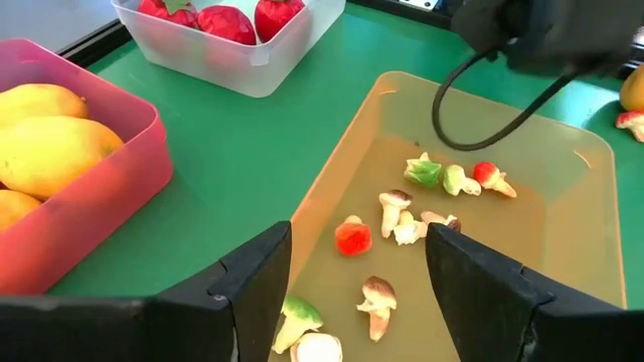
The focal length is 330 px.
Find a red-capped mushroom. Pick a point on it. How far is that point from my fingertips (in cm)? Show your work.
Where the fingertips would meet: pixel (354, 240), depth ≈ 11.0 cm
Red-capped mushroom: pixel (490, 177), depth ≈ 28.2 cm
Ahead = object depth − fingertip depth = 28.2 − 11.0 = 17.2 cm
Right of the fingertips ≈ 13.4 cm
Down from the fingertips ≈ -2.4 cm
Straight-line distance = √(ahead² + right² + down²) = √(17.2² + 13.4² + (-2.4)²) = 21.9 cm
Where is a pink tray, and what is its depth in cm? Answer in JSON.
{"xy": [56, 235], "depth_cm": 20.9}
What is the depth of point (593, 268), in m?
0.19
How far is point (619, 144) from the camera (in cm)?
33.9
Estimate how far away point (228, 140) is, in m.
0.32
